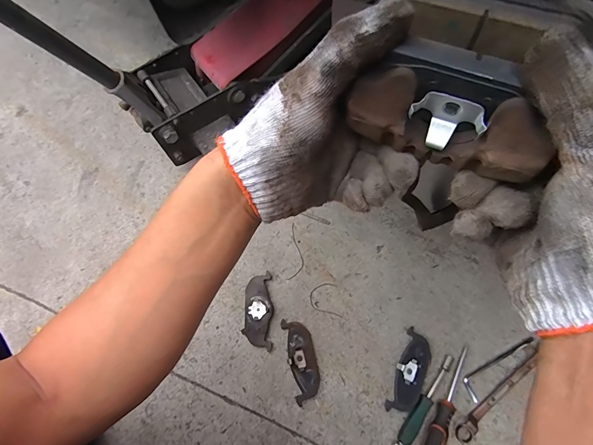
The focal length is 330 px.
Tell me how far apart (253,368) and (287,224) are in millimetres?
283

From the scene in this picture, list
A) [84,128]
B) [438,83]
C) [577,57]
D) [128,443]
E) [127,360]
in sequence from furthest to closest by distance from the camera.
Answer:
[84,128]
[128,443]
[127,360]
[438,83]
[577,57]

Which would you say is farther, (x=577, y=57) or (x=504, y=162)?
(x=504, y=162)

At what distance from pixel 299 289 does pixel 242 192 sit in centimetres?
45.8

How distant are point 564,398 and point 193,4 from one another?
0.610 meters

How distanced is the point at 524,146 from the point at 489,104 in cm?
2.9

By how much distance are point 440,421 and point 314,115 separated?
1.873ft

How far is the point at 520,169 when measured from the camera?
178 millimetres

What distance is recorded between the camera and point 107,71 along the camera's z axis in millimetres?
570

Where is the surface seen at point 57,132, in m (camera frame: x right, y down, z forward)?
(-0.593, -0.224, 0.815)

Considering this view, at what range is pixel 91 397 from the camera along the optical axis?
246 mm

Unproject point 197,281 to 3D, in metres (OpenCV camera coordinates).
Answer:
(-0.071, 0.043, 0.236)

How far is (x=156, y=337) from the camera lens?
9.54 inches

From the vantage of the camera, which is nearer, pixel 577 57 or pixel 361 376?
pixel 577 57

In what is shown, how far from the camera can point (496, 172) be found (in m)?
0.189

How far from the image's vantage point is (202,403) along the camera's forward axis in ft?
1.907

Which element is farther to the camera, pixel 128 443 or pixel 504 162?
pixel 128 443

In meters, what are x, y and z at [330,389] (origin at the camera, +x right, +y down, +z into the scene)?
(0.060, 0.293, 0.578)

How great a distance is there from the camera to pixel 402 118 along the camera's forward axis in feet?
0.630

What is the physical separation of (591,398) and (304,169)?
0.182 m

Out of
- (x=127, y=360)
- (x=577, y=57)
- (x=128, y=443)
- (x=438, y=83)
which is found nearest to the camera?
(x=577, y=57)

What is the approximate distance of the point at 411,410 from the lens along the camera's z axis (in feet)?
1.805

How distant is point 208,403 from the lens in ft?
1.903
